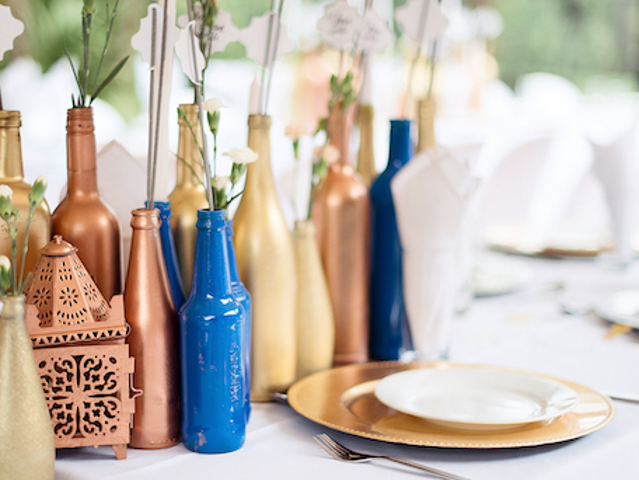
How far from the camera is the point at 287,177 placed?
201 cm

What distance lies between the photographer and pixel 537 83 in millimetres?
5135

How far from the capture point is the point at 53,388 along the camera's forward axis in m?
0.72

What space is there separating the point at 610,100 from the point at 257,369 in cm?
441

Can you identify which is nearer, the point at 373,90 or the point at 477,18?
the point at 373,90

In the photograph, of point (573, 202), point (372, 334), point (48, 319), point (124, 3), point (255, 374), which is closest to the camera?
point (48, 319)

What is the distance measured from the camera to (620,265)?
65.9 inches

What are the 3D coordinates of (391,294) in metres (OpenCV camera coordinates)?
(0.09, 0.07, 1.06)

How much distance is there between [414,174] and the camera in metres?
1.00

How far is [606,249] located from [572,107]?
3.17 m

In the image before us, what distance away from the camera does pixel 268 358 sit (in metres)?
0.90

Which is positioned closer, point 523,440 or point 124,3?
point 523,440

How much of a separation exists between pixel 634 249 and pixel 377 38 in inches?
38.2

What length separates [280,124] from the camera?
3677 millimetres

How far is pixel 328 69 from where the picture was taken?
3426 mm

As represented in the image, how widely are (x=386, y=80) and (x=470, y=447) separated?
130 inches

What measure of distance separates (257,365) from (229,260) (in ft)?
0.56

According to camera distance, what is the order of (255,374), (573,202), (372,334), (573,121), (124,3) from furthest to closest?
(124,3) > (573,121) > (573,202) > (372,334) > (255,374)

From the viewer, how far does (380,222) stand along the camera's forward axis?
42.1 inches

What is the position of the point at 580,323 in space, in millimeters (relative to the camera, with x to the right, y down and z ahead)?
(380, 121, 1269)

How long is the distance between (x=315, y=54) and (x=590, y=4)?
8.21 meters

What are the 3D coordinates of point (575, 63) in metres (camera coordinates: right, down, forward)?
(3.16, -2.18, 10.76)

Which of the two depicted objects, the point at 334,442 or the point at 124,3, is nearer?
the point at 334,442
